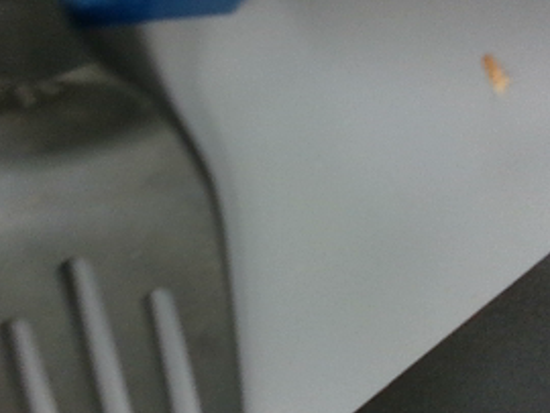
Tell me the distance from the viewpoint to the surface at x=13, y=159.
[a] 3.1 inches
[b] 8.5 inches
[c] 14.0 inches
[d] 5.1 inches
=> [a] 3.1 inches
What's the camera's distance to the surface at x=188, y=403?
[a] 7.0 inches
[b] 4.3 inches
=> [b] 4.3 inches
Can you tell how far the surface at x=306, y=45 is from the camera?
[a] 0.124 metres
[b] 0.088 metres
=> [b] 0.088 metres
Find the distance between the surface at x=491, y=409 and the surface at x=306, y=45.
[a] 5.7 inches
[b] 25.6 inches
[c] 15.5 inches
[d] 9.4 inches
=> [d] 9.4 inches
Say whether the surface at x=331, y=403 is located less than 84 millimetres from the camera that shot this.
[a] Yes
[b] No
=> [b] No
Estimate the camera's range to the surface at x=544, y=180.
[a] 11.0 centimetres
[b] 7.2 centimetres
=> [a] 11.0 centimetres
